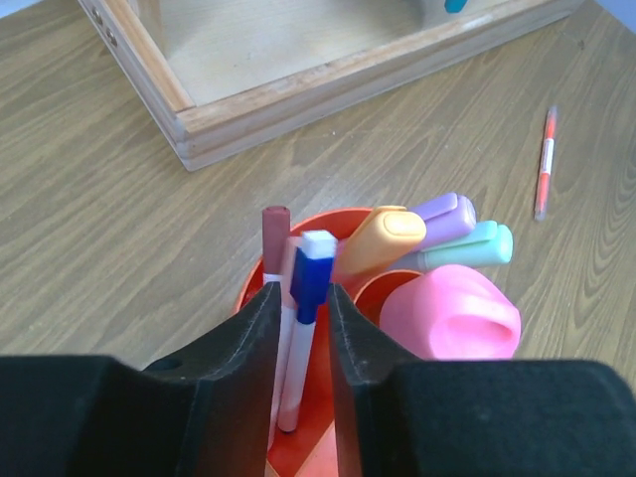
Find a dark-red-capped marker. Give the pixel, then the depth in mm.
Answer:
(275,224), 171 mm

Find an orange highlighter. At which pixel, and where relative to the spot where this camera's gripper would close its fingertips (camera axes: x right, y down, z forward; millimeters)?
[383, 238], offset (31, -20, 3)

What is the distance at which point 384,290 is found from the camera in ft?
0.577

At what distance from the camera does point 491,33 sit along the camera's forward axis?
1.340 feet

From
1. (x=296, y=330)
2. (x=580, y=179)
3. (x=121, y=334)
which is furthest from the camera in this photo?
(x=580, y=179)

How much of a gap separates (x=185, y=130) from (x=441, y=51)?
10.36 inches

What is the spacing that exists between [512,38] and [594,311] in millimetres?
328

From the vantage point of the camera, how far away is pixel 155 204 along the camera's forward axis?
0.906 feet

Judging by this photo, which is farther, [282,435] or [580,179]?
[580,179]

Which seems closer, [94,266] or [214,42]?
[94,266]

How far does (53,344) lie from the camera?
0.229 meters

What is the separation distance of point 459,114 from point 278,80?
20.9cm

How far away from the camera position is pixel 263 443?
111 mm

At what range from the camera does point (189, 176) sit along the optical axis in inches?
11.44

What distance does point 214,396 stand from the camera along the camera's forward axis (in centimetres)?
6.0

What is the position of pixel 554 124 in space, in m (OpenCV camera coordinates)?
(0.256, -0.130, 0.423)

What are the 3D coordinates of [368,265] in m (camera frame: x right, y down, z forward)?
(0.021, 0.010, 0.169)

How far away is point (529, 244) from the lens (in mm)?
361

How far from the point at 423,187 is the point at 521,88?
0.207 m

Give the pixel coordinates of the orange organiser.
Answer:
[247,289]

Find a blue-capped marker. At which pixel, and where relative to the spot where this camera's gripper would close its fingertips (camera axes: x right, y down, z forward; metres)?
(310, 274), offset (0.002, -0.006, 0.010)
